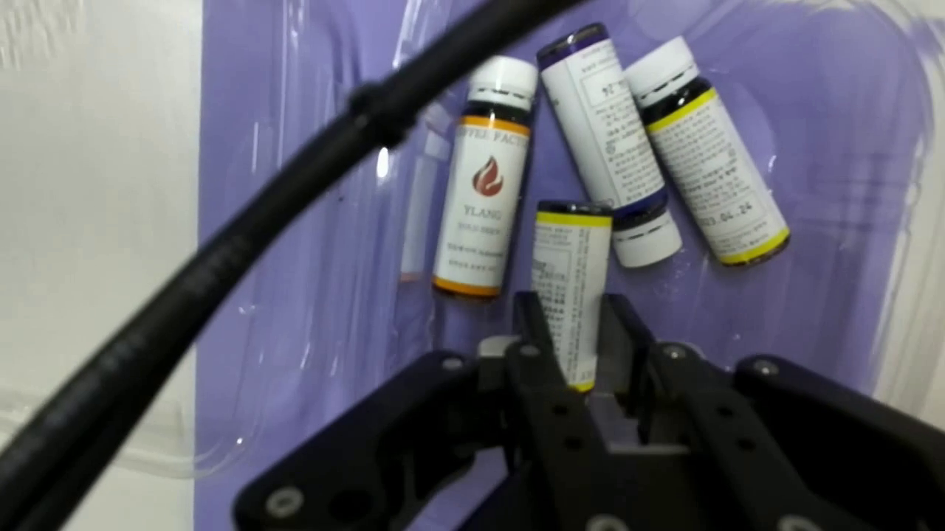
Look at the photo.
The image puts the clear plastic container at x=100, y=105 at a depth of 18.3 cm.
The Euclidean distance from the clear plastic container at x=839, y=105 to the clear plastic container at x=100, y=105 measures 25.8 cm.
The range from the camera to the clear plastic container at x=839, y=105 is 19.5 cm.
